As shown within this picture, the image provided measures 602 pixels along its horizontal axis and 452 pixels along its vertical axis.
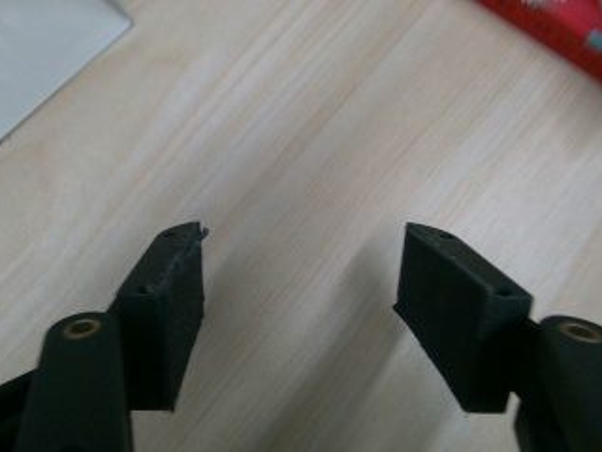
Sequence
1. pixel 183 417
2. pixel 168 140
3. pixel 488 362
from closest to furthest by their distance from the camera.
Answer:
pixel 488 362 → pixel 183 417 → pixel 168 140

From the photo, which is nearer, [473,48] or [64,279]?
[64,279]

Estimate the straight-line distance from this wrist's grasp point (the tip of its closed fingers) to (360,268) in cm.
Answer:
1.7

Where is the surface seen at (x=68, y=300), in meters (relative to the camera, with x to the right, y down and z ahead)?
(-0.065, 0.021, 0.108)

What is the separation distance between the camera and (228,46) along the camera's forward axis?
13.4 cm

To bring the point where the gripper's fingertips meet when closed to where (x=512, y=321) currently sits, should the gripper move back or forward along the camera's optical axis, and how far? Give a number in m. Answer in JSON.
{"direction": "back", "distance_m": 0.045}

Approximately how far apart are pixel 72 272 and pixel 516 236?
0.128m

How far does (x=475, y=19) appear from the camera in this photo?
144 mm

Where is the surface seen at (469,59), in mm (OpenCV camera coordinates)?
(55, -55, 139)

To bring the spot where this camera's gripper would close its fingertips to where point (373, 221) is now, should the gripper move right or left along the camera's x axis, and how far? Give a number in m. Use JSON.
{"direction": "right", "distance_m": 0.021}

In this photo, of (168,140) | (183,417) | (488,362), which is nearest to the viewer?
(488,362)

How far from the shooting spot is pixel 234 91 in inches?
5.10

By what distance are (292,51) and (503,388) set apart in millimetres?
112

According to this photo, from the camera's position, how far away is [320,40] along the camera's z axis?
0.137 meters

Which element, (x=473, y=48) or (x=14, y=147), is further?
(x=473, y=48)

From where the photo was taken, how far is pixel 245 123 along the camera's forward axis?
0.416 feet

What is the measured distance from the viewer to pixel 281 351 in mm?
109

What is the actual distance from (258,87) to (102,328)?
0.306ft

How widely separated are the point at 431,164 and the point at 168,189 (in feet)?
0.262

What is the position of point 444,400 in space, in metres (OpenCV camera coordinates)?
(0.037, 0.045, 0.109)

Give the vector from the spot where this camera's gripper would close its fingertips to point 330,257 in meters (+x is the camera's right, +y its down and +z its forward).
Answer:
(0.008, 0.001, 0.004)

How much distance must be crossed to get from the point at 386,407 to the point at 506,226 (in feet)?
0.204

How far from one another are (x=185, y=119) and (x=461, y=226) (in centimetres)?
8.9

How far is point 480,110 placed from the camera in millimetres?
134

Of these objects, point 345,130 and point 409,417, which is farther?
point 345,130

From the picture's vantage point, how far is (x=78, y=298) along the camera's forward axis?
10.8 cm

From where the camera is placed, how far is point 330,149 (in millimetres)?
127
